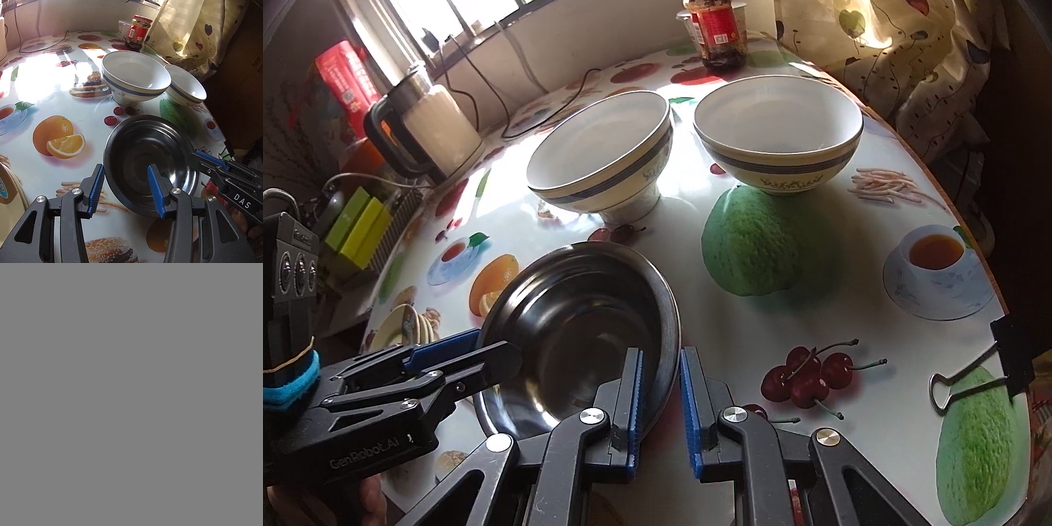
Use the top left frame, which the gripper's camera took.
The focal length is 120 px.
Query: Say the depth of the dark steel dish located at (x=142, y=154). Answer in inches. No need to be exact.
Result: 7 inches
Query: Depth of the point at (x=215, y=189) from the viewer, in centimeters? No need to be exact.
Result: 19 centimeters
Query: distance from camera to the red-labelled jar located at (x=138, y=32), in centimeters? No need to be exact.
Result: 32 centimeters
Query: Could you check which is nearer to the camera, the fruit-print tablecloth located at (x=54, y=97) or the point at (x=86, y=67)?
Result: the fruit-print tablecloth located at (x=54, y=97)
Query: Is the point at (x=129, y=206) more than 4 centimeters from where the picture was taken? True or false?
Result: true
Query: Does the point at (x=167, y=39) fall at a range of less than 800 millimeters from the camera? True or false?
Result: true
